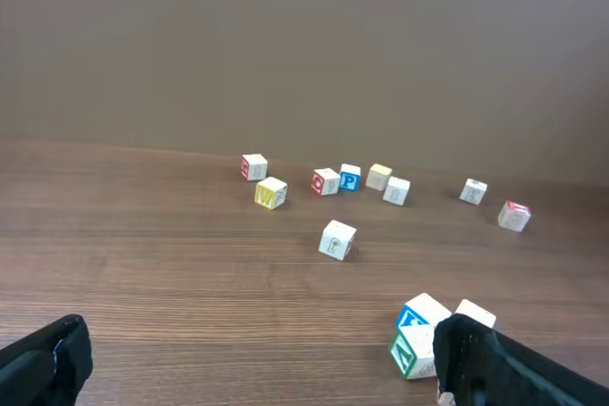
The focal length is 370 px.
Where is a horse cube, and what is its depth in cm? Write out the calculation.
Position in the image: (412, 347)
Endpoints: (411, 326), (412, 378)
Apparent span = sqrt((412 - 411)**2 + (378 - 326)**2) = 52 px
True span ~ 3.9 cm
Depth = focal length * true span / apparent span = 370 * 3.9 / 52 = 27.8 cm
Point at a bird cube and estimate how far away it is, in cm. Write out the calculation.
Position in the image: (272, 190)
Endpoints: (256, 186), (285, 199)
Apparent span = sqrt((285 - 256)**2 + (199 - 186)**2) = 32 px
True span ~ 4.2 cm
Depth = focal length * true span / apparent span = 370 * 4.2 / 32 = 48.6 cm
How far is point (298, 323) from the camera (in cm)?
32.4
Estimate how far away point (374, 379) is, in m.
0.285
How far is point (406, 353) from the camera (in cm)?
28.6
